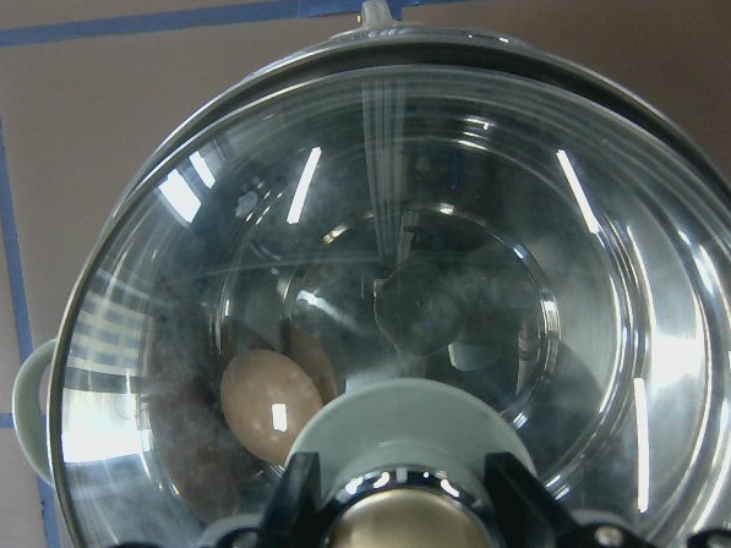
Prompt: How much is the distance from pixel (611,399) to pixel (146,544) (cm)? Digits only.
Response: 21.8

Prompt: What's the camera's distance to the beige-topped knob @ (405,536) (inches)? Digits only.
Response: 4.9

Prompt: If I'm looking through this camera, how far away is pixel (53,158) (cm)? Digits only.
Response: 33.4

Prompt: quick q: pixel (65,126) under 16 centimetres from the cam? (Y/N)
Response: N

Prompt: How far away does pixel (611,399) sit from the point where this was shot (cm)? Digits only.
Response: 26.0

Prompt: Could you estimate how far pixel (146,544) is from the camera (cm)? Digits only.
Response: 10.6

